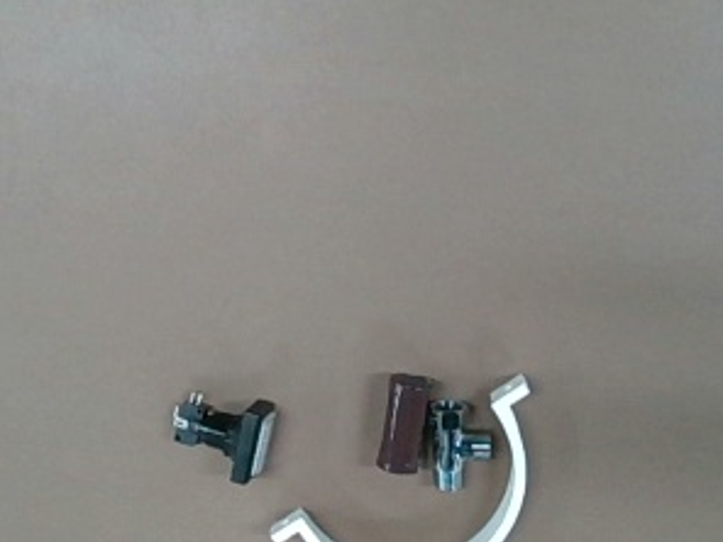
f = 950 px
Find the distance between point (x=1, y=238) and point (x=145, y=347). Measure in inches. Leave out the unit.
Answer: 4.8
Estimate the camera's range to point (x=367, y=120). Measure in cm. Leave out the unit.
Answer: 60.7
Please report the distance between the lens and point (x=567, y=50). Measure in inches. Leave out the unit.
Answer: 23.6
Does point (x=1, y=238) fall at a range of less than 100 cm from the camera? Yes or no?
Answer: yes
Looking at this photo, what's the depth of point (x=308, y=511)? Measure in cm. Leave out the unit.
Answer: 64.7
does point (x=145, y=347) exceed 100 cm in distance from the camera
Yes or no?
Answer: no
